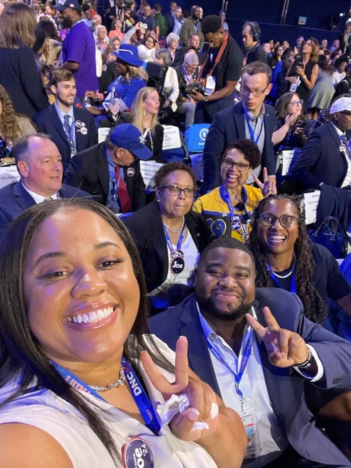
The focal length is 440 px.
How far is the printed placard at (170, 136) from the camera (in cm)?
487.5
